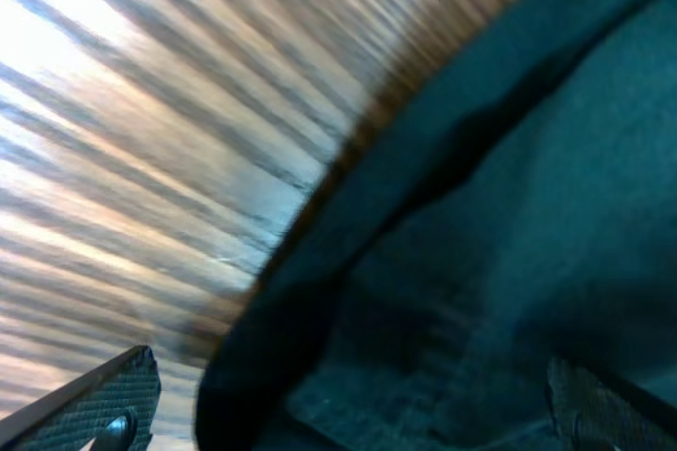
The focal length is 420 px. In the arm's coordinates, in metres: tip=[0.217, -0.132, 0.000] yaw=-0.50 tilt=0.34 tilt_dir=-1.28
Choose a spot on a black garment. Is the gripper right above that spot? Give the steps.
Black garment: at (544, 223)
Going straight down, the gripper lands at: (348, 353)
Error right in the image: about 0.044 m
Error up in the image: about 0.028 m
Image right, in the arm's axes = (cos(yaw), sin(yaw)) = (cos(-0.50), sin(-0.50)) = (0.878, -0.479)
Image up, in the arm's axes = (-sin(yaw), cos(yaw)) = (0.479, 0.878)
Move = error right * image right + error up * image up = 0.044 * (0.878, -0.479) + 0.028 * (0.479, 0.878) = (0.052, 0.004) m
New position = tip + move = (0.217, -0.132) + (0.052, 0.004) = (0.269, -0.128) m
Length of the move = sqrt(0.052^2 + 0.004^2) = 0.052 m
Lined up (within 0.02 m)? 0.052 >= 0.02, so no
